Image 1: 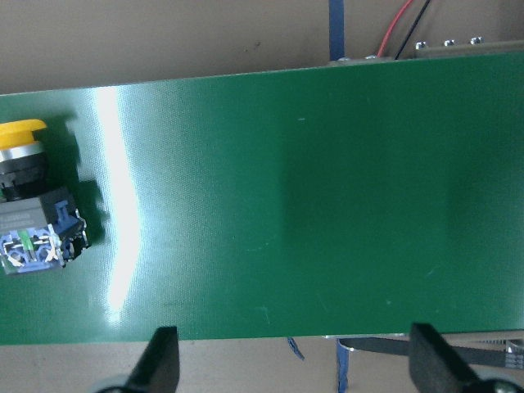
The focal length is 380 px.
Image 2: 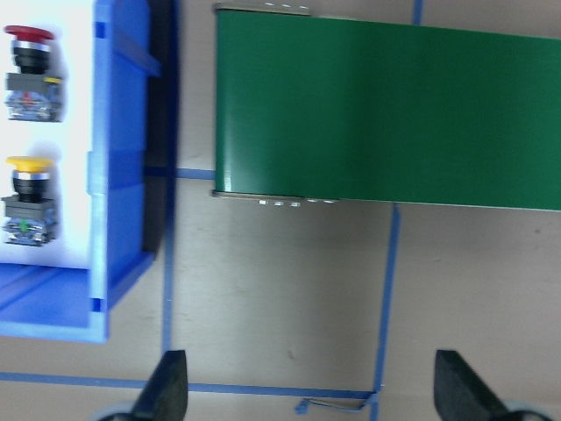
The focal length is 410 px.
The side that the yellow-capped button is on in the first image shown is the left.
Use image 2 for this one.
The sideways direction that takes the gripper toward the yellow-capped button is left.
